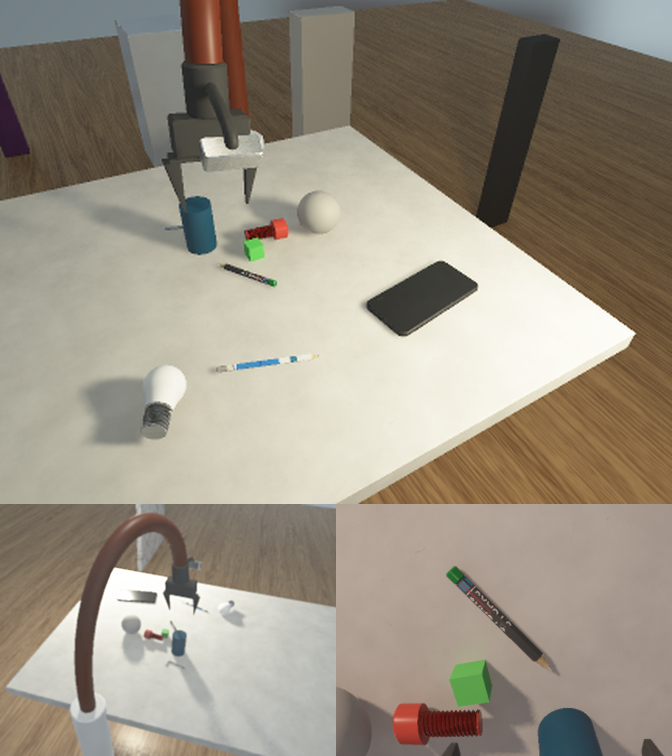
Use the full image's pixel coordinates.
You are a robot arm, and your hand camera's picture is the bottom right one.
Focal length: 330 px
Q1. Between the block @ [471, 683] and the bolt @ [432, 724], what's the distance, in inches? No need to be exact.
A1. Approximately 2 inches.

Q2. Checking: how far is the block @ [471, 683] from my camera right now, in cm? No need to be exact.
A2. Approximately 21 centimeters.

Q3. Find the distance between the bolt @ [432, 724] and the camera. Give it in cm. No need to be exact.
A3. Approximately 22 centimeters.

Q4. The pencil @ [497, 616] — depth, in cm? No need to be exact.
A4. Approximately 21 centimeters.

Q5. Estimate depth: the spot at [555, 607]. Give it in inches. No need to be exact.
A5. Approximately 8 inches.

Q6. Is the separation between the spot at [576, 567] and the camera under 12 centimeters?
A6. No.

